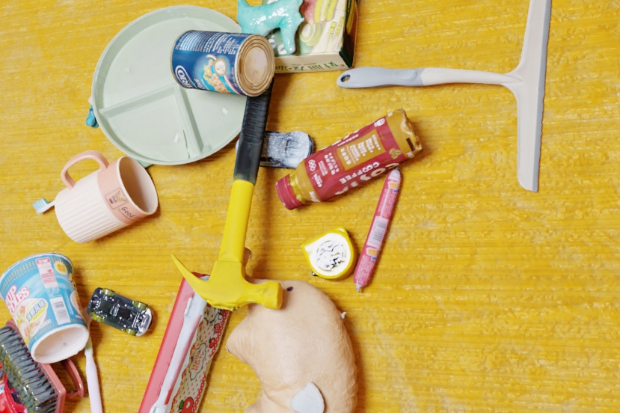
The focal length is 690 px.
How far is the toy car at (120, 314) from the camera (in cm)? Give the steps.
Opposite edges: (89, 299), (151, 324)
Real size ≈ 8.3 cm
Apparent size = √((151 - 89)² + (324 - 299)²) = 67 px
Distance from the camera = focal length × real size / apparent size = 690 × 8.3 / 67 = 85.5 cm
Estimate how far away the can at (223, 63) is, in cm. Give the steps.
Opposite edges: (170, 56), (275, 67)
Real size ≈ 12.8 cm
Apparent size = √((275 - 170)² + (67 - 56)²) = 106 px
Distance from the camera = focal length × real size / apparent size = 690 × 12.8 / 106 = 83.3 cm
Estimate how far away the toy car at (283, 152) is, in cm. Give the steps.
Opposite edges: (261, 150), (314, 149)
Real size ≈ 6.6 cm
Apparent size = √((314 - 261)² + (150 - 149)²) = 53 px
Distance from the camera = focal length × real size / apparent size = 690 × 6.6 / 53 = 85.9 cm
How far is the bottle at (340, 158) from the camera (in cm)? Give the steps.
Opposite edges: (279, 199), (413, 129)
Real size ≈ 17.7 cm
Apparent size = √((413 - 279)² + (199 - 129)²) = 151 px
Distance from the camera = focal length × real size / apparent size = 690 × 17.7 / 151 = 80.9 cm
